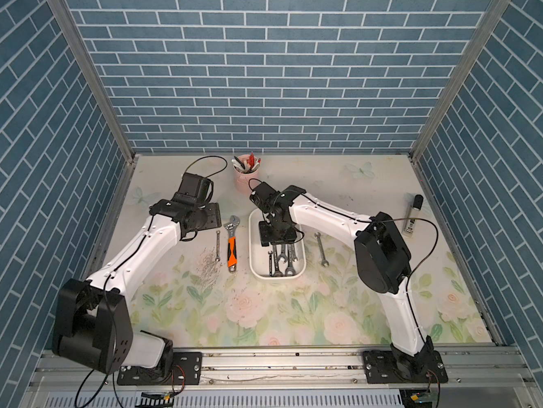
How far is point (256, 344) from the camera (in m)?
0.792
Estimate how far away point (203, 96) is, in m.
1.056
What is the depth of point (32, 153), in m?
0.736
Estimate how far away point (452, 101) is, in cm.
104.2
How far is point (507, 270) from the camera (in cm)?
81.2
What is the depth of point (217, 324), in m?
0.822
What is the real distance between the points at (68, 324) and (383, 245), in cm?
54.6
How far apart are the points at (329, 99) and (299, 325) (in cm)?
73.9
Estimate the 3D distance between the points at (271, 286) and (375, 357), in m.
0.319
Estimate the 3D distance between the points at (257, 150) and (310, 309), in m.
0.657
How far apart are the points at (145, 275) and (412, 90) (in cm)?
101.6
